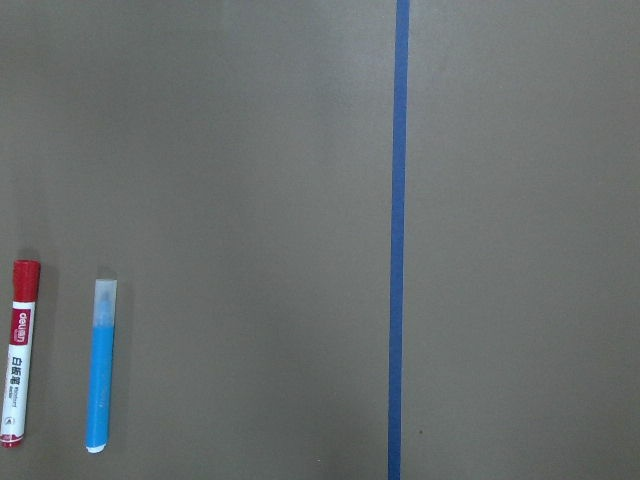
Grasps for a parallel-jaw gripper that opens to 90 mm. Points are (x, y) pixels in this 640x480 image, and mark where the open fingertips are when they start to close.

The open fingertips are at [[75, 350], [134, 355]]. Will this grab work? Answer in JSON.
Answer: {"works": true}

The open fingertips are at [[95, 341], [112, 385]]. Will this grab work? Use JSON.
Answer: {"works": false, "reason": "too_narrow"}

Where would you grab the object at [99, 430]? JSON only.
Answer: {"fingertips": [[80, 362], [127, 365]]}

